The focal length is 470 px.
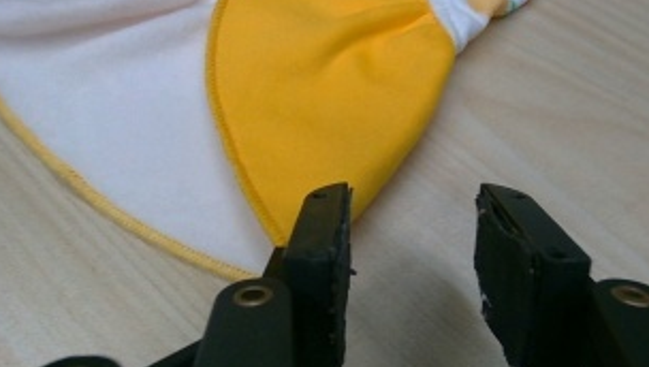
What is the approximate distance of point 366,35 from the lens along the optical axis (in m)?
0.150

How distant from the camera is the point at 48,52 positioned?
159mm

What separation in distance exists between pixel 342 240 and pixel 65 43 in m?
0.131

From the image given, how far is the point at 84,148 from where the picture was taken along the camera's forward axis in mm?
143

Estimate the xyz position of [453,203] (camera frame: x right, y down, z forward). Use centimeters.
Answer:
(3.7, 0.6, 12.8)

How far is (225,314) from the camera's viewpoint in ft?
0.212

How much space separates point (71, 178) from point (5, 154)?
0.024 m

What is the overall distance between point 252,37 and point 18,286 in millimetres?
95

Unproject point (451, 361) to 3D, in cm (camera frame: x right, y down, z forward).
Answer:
(3.1, 4.3, 10.9)

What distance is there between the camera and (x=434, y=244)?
0.123m

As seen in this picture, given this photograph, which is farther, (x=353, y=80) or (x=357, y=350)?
(x=353, y=80)

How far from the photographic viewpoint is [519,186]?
0.129m

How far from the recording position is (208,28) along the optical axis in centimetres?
15.4

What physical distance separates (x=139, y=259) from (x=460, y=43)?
11.4cm

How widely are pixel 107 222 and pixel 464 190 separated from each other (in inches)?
3.90

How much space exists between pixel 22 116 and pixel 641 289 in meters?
0.166

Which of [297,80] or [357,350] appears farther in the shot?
[297,80]

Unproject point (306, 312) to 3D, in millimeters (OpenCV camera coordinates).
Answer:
(-3, 20, 72)

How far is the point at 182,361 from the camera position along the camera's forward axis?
6.4cm

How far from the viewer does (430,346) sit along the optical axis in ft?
0.363
